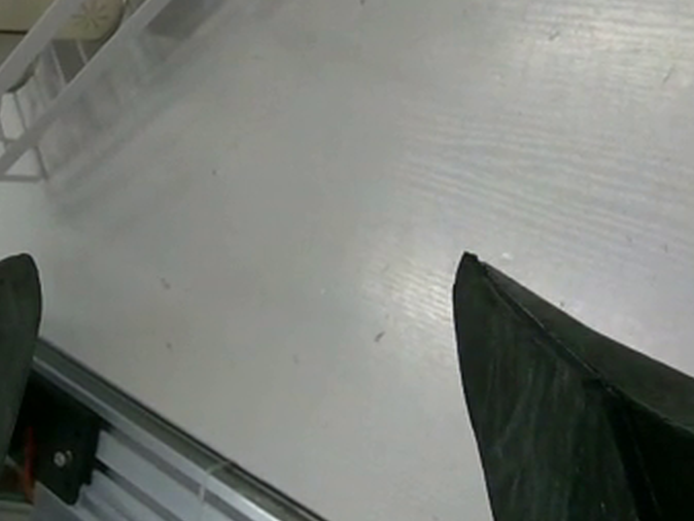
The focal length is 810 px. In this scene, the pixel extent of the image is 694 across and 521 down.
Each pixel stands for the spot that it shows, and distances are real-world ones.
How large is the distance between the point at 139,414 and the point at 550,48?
1.166ft

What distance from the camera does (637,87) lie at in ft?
1.166

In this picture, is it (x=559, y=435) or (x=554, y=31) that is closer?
(x=559, y=435)

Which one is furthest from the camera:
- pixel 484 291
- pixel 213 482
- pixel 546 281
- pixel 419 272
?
pixel 213 482

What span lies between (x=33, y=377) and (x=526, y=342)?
558 millimetres

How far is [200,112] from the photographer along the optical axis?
1.650 feet

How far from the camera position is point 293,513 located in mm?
476

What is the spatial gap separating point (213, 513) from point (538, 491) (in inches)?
17.19

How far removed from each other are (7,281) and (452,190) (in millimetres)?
304

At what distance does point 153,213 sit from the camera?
0.533 m

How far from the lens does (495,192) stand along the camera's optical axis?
39.6 cm

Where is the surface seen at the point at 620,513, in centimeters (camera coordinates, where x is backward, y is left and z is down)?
(-8.1, -2.6, 2.4)

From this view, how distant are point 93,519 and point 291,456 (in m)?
0.192

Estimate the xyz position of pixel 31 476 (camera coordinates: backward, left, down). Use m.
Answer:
(-0.599, 0.234, 0.160)

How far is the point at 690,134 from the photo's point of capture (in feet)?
1.133

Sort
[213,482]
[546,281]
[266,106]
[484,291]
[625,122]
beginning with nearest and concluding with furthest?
[484,291] → [625,122] → [546,281] → [266,106] → [213,482]

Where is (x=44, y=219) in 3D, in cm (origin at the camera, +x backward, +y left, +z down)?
(-60.4, 23.3, -3.1)

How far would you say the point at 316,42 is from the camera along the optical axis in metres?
0.450

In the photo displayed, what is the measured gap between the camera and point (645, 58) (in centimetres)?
35.2

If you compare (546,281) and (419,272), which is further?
(419,272)

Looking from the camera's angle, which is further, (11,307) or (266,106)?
(266,106)

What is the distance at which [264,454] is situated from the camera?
19.19 inches

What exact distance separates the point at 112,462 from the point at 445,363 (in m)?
0.272
